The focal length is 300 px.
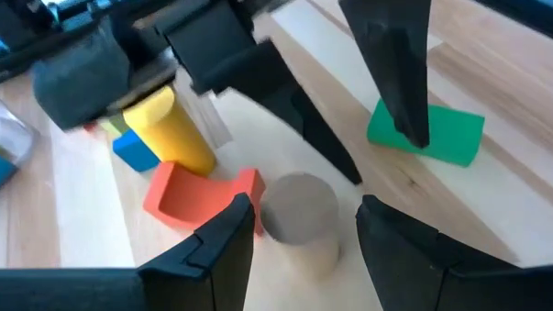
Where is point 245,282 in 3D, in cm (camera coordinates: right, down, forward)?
(-0.9, 3.8, 8.9)

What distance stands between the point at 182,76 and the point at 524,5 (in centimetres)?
28.0

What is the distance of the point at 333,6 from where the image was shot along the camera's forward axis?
27.4 cm

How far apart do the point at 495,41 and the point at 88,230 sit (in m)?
0.31

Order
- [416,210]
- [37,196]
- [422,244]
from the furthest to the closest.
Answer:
[37,196], [416,210], [422,244]

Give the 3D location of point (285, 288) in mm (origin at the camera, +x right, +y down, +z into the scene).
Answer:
(5, 68, 151)

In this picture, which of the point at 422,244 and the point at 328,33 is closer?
the point at 422,244

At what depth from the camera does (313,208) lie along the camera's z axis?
0.361ft

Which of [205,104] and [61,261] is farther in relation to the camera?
[205,104]

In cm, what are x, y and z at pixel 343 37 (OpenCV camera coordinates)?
(5.6, -9.9, 24.8)

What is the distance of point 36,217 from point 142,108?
5.13 inches

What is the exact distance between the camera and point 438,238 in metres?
0.07

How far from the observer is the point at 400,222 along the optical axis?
3.18 inches

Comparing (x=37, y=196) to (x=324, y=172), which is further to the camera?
(x=37, y=196)

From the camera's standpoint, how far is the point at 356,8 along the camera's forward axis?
12.4 cm

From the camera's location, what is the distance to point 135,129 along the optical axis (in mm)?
152

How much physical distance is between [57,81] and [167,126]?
0.07 metres

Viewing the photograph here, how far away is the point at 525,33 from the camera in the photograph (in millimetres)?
216

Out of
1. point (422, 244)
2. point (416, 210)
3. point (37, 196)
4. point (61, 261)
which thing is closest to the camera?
point (422, 244)

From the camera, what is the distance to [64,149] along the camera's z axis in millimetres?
236

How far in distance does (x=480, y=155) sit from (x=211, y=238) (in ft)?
0.55

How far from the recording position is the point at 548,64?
0.647 feet

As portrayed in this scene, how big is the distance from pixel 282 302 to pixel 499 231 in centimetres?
11.5
